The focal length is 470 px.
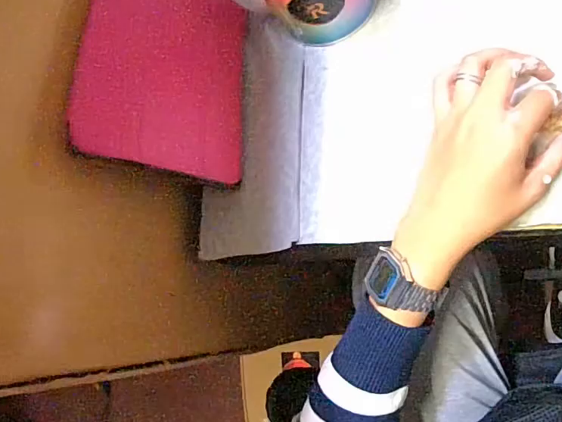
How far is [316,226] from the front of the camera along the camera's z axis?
13.12 inches

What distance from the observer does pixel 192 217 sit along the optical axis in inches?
14.56

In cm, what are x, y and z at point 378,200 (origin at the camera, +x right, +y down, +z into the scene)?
(6.9, -0.8, 32.3)

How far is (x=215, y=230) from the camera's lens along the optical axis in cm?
36.8

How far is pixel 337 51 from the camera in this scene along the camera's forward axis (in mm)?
364

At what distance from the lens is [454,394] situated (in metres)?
0.389

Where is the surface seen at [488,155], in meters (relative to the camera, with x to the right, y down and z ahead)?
(0.114, -0.034, 0.243)

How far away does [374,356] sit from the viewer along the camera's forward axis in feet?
0.991

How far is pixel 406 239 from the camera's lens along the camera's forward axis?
279 mm

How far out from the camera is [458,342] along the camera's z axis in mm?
389

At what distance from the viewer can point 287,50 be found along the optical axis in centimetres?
37.8
